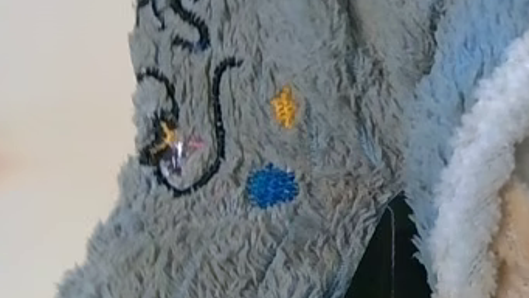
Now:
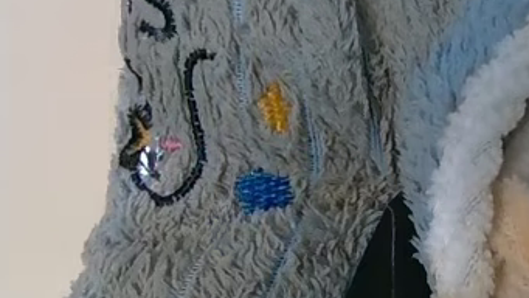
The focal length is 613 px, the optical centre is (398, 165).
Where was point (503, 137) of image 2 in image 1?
moved
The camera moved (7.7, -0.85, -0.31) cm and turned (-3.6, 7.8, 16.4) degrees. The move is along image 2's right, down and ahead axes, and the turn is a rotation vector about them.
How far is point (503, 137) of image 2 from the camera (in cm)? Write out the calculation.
Match in image 1: it moved, so can't triangulate
Depth ≈ 9.5 cm
